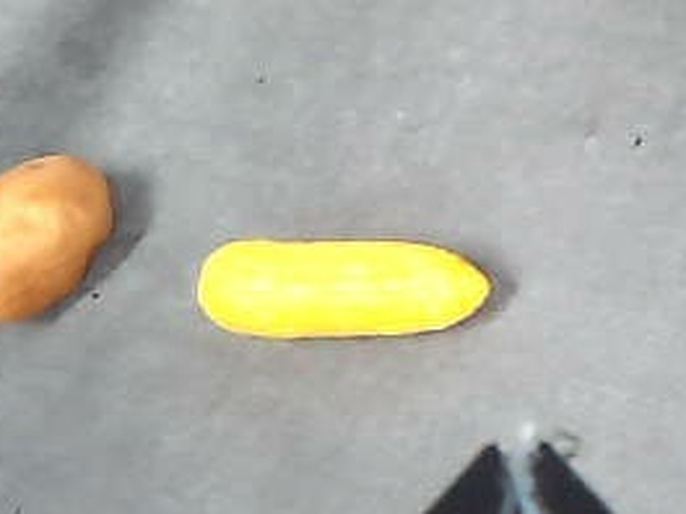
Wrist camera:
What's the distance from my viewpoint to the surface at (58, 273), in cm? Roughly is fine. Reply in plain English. From where the picture was taken, the surface at (58, 273) is about 59 centimeters away.
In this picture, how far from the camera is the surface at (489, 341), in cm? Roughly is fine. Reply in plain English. The depth of the surface at (489, 341) is 51 centimeters.
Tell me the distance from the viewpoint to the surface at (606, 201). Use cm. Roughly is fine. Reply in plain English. The range from the camera to the surface at (606, 201) is 52 centimeters.
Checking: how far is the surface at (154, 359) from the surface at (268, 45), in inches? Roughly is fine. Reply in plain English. The direct distance between the surface at (154, 359) and the surface at (268, 45) works out to 7 inches.
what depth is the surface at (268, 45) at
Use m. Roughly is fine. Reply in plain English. Relative to the camera, the surface at (268, 45) sits at a depth of 0.65 meters.
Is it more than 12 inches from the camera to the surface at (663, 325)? Yes
